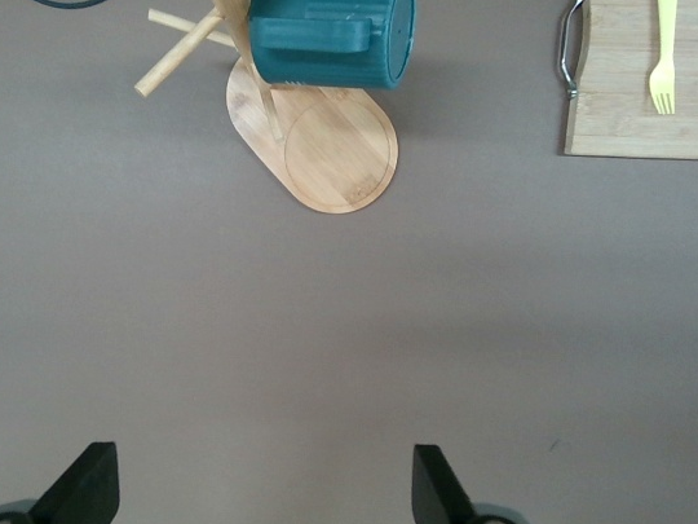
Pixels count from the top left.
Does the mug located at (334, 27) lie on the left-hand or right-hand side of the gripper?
right

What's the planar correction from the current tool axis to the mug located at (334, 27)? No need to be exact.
33 millimeters to the right, 205 millimeters up

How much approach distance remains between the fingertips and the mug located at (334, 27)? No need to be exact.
approx. 157 millimeters

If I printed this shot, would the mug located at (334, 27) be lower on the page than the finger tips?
no

